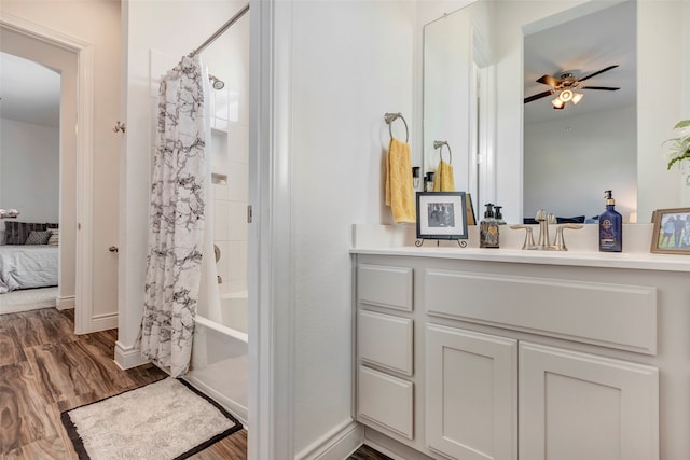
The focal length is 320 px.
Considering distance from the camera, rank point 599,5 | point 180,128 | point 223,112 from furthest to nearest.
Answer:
point 223,112
point 180,128
point 599,5

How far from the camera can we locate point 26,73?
151 inches

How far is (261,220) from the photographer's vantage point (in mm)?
1010

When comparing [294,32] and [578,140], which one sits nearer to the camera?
[294,32]

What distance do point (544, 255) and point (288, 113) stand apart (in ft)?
2.93

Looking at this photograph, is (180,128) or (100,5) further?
(100,5)

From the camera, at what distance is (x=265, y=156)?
39.6 inches

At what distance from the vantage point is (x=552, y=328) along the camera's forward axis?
0.89m

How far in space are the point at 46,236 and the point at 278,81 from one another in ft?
20.4

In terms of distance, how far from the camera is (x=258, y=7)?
3.39 feet

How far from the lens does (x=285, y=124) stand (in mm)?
1037

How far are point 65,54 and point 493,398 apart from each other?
13.4ft

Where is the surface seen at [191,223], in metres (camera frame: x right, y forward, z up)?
(-0.86, 1.78, 0.04)

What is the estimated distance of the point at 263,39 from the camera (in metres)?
1.02

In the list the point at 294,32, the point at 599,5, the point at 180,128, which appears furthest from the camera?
the point at 180,128

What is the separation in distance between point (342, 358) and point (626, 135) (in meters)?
1.38

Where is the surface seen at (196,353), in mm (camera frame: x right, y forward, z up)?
(-806, 1740, -674)

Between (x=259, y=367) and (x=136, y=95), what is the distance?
6.37ft

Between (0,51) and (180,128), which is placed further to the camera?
(0,51)

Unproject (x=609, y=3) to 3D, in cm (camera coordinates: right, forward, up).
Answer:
(105, 127, 90)

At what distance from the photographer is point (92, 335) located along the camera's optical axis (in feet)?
8.39

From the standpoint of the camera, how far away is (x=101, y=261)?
2688 mm

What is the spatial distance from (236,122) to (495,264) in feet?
6.86
